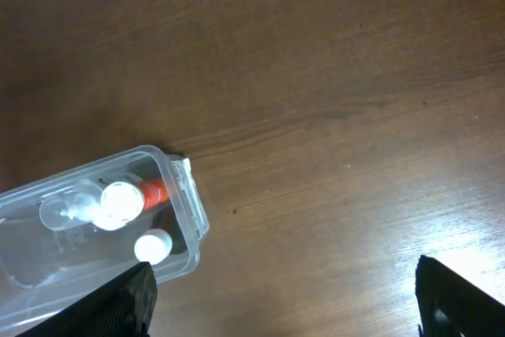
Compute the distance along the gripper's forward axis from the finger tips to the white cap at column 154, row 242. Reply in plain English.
Looks like 0.157 metres.
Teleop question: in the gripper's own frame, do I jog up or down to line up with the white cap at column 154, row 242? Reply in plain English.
Go down.
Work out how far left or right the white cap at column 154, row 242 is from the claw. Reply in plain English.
0.112 metres left.
